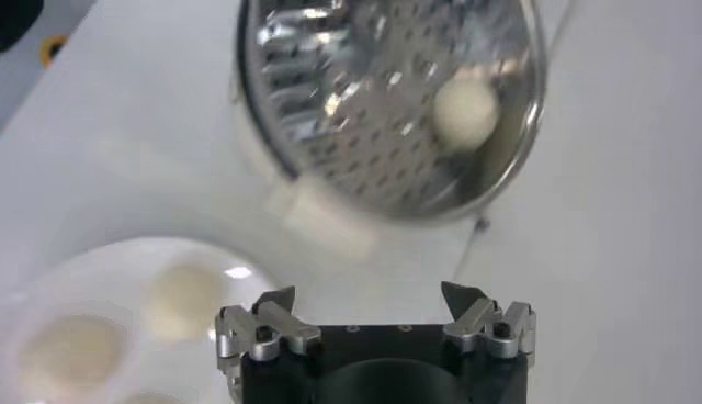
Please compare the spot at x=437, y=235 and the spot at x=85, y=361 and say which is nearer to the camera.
the spot at x=85, y=361
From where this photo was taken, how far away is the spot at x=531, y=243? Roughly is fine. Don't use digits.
fifty-two centimetres
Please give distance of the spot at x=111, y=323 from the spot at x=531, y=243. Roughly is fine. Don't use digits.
fifty-five centimetres
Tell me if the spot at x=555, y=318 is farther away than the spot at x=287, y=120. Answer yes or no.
yes
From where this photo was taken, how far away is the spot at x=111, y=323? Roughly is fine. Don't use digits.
thirty-nine centimetres
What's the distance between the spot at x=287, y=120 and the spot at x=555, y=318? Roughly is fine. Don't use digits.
thirty-nine centimetres
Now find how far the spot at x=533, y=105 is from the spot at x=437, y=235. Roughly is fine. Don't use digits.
twenty-six centimetres
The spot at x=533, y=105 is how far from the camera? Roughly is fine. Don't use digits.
thirty-seven centimetres
